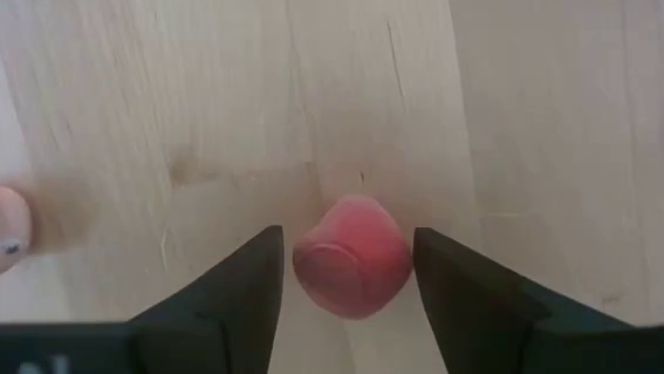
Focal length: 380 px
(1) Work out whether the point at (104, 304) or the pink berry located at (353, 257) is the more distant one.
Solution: the point at (104, 304)
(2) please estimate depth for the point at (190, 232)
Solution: about 122 mm
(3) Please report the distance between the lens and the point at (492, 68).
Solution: about 112 mm
